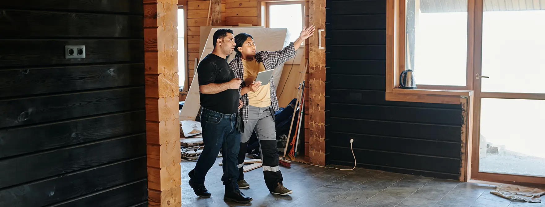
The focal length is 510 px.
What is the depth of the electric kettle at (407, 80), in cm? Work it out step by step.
Endpoints: (408, 69), (408, 89)
Actual size ≈ 19.5 cm
Apparent size = 89 − 69 = 20 px
Distance = focal length × actual size ÷ apparent size = 510 × 19.5 ÷ 20 = 497.2 cm
